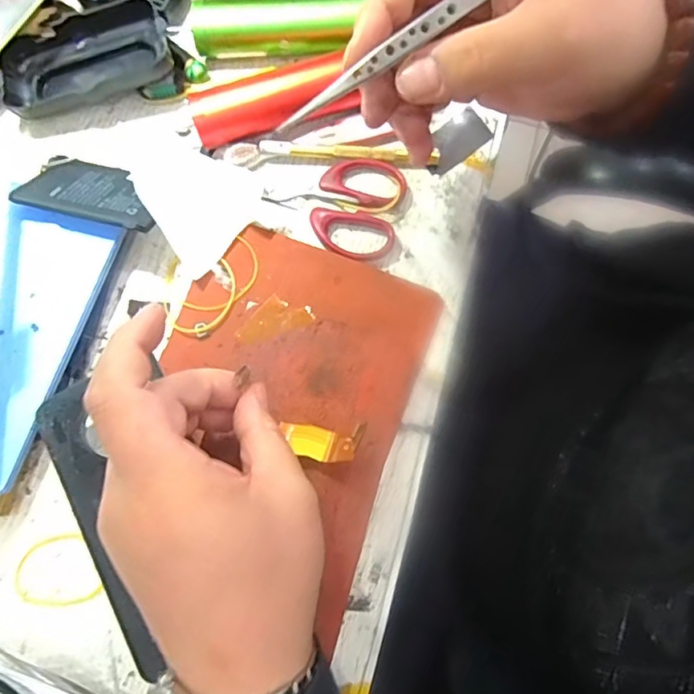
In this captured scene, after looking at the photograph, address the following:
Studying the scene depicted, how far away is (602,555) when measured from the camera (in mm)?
268

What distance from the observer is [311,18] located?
35.1 cm

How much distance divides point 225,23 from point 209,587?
1.098 feet

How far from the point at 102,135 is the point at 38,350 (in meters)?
0.154

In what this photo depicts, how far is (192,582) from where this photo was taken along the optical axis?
19.0 centimetres

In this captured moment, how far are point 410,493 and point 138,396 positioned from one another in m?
0.182

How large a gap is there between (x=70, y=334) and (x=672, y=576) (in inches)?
12.90

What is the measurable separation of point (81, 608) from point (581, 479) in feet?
0.965

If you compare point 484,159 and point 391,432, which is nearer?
point 391,432

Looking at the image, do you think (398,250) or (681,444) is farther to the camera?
(398,250)

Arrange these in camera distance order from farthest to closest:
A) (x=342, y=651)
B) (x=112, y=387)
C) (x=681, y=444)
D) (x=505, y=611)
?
(x=505, y=611)
(x=342, y=651)
(x=681, y=444)
(x=112, y=387)

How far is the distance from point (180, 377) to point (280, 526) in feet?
0.259

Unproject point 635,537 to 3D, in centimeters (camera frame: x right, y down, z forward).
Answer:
(13.4, 8.9, 26.0)

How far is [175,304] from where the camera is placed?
13.38 inches

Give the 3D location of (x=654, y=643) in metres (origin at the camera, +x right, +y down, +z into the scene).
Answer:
(0.128, 0.124, 0.232)

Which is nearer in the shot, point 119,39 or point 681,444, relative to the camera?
point 681,444

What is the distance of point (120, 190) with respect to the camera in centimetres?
33.3

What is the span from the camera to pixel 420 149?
273 millimetres

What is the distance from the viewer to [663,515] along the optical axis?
0.836 feet

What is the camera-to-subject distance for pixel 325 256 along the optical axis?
1.118 feet

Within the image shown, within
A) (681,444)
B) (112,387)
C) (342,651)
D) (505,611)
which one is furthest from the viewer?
(505,611)

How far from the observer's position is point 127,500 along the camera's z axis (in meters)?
0.188

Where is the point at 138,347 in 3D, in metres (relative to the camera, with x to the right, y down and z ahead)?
(-0.078, 0.000, 0.203)
